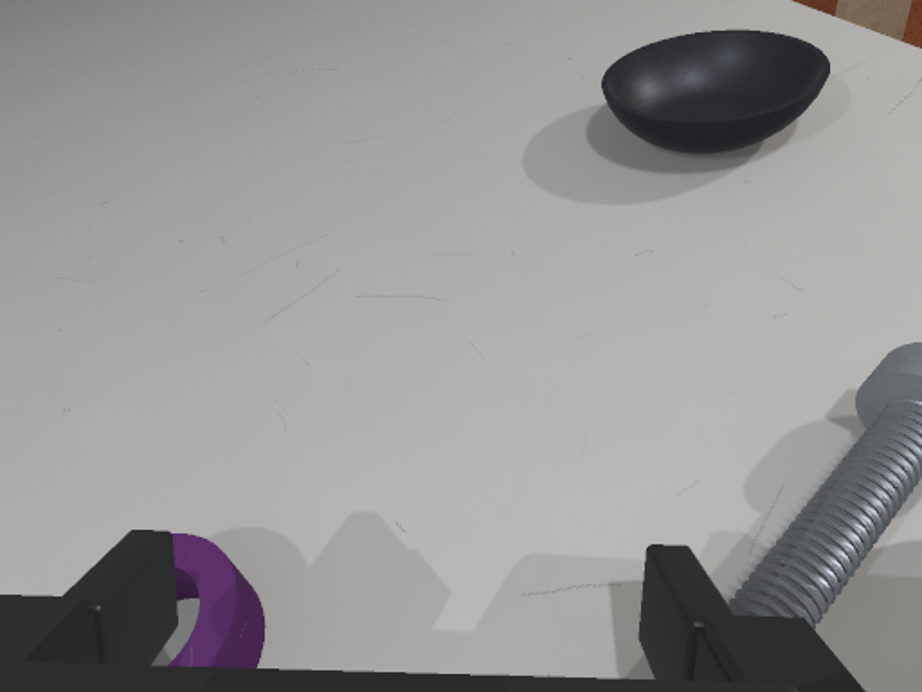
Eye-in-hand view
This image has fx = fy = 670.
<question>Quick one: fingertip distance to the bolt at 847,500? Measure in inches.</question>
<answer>4.0 inches.</answer>
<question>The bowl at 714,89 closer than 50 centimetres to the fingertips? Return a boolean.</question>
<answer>True</answer>
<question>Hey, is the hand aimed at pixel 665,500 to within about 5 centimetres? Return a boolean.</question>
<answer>False</answer>
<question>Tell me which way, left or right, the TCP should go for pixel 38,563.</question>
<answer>Left.</answer>
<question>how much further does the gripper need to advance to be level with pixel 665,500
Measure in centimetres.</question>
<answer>4.0 centimetres.</answer>
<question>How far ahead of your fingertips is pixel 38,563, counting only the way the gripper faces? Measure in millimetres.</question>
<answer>57 millimetres.</answer>
